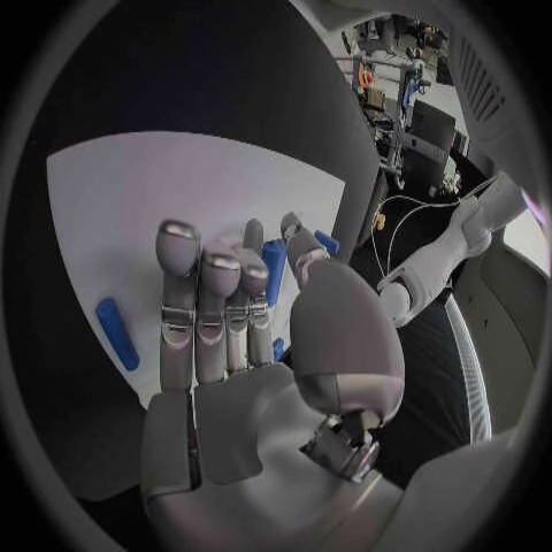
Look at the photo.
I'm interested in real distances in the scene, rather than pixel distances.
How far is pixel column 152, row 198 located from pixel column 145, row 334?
8.8 cm
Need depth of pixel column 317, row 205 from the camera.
22.2 cm
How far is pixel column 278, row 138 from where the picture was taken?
12.6 cm
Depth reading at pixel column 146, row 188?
6.9 cm
